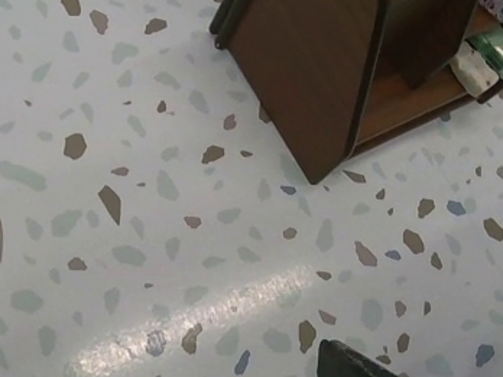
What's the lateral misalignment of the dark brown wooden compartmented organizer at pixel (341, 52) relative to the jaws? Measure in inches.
3.9 in to the right
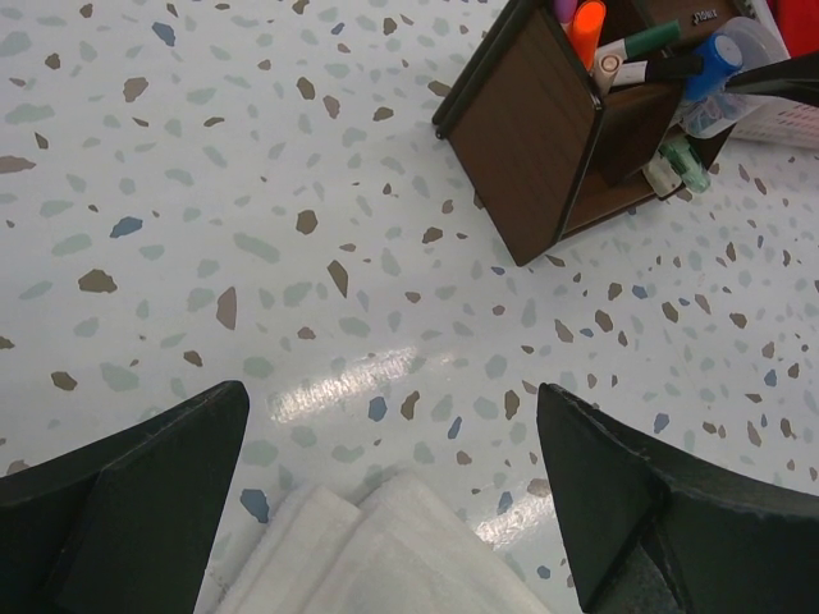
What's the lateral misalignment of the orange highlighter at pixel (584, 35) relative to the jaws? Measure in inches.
4.0 in to the right
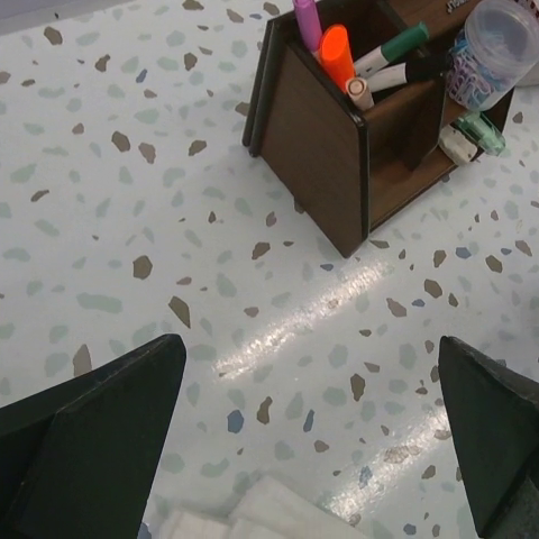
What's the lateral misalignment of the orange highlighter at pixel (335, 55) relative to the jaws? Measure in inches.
0.4 in to the right
